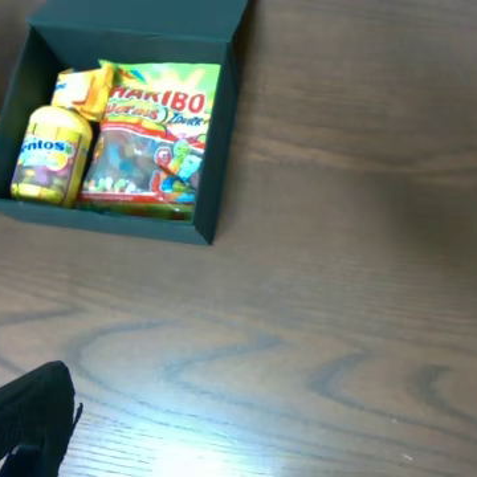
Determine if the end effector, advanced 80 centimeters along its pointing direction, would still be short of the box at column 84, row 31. No
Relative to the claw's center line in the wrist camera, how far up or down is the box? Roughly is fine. Up: 8 centimeters
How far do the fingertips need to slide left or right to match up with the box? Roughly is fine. Left: 19 centimeters
